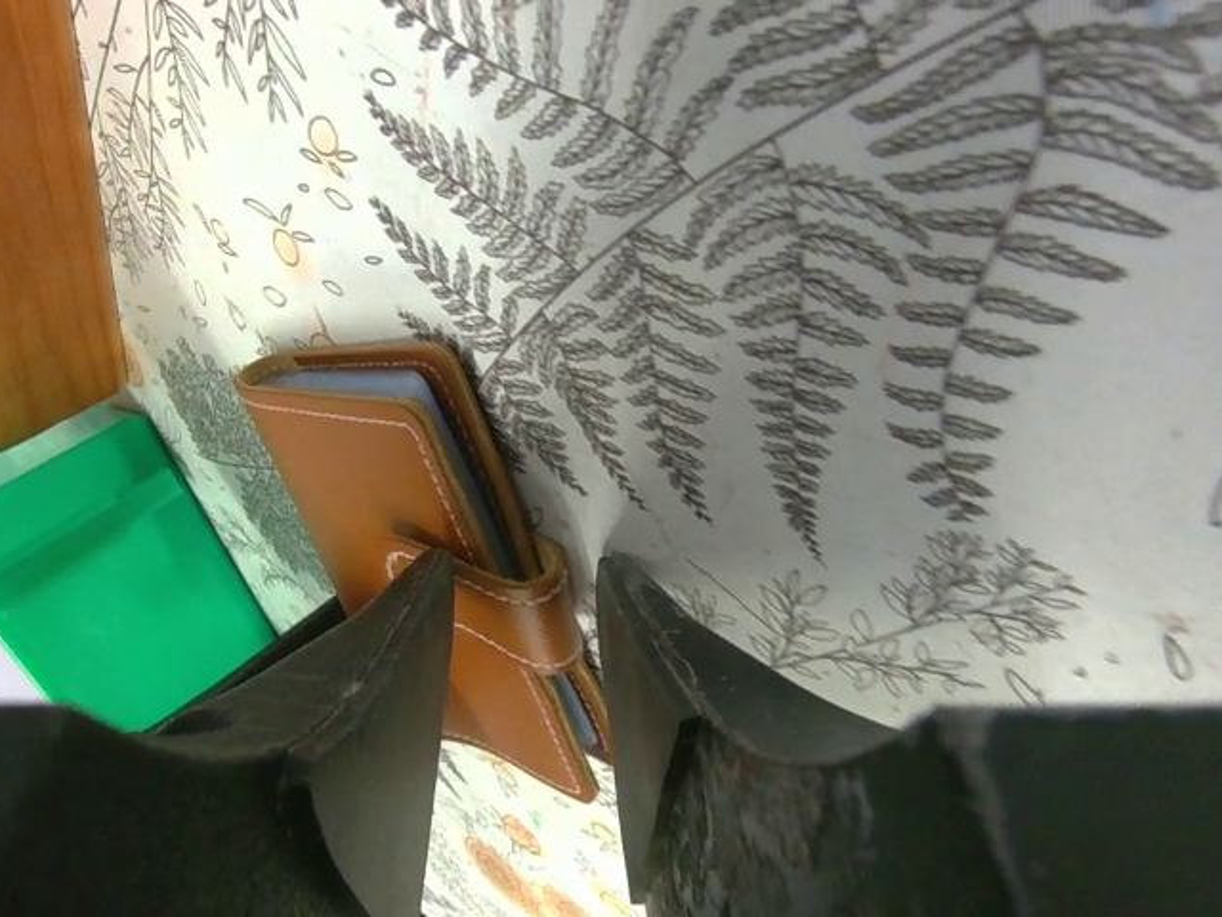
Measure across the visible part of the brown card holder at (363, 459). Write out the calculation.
True size ≈ 11.3 cm
Opposite edges: (327, 347), (571, 795)
Apparent size = √((571 - 327)² + (795 - 347)²) = 510 px
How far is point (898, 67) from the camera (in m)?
0.08
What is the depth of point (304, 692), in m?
0.08
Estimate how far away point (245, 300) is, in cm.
19.5
